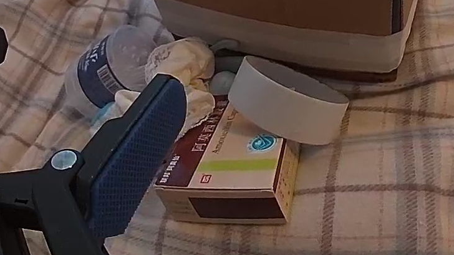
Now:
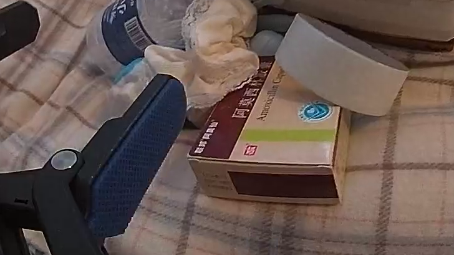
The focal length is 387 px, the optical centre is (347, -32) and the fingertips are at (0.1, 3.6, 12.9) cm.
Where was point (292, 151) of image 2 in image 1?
[241, 178]
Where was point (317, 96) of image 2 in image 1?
[264, 130]
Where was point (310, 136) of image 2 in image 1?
[257, 165]
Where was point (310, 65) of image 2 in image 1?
[256, 104]
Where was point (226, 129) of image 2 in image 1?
[186, 161]
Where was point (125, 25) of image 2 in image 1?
[97, 72]
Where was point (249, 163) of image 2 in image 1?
[204, 189]
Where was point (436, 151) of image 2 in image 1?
[373, 174]
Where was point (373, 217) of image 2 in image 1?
[317, 234]
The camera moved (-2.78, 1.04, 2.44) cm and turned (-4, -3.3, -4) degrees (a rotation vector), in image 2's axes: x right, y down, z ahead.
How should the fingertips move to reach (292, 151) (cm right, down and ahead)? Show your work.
Same point in image 1: (241, 178)
Lens distortion: too large to triangulate
Depth by eye ≈ 16.3 cm
Right of the camera ≈ -2.6 cm
Down from the camera ≈ 8.4 cm
From the fingertips = (right, down, depth) - fingertips = (-2.6, 8.4, 16.3) - (0.1, 3.6, 12.9) = (-2.7, 4.8, 3.4) cm
Would closing now pinch that exact spot? no
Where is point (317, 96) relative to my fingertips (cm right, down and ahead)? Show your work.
Same point in image 1: (264, 130)
Lens distortion: too large to triangulate
Depth by eye ≈ 20.3 cm
Right of the camera ≈ -1.7 cm
Down from the camera ≈ 7.0 cm
From the fingertips = (right, down, depth) - fingertips = (-1.7, 7.0, 20.3) - (0.1, 3.6, 12.9) = (-1.8, 3.4, 7.4) cm
Would closing now pinch that exact spot? no
